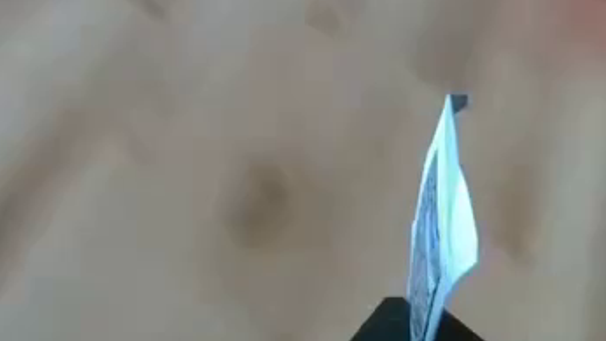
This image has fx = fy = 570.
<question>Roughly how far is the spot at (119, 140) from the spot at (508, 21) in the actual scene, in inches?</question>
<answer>8.6 in</answer>
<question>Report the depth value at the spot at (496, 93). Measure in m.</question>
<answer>0.287 m</answer>
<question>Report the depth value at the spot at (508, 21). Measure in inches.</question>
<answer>12.5 in</answer>
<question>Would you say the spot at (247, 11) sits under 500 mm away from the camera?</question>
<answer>yes</answer>
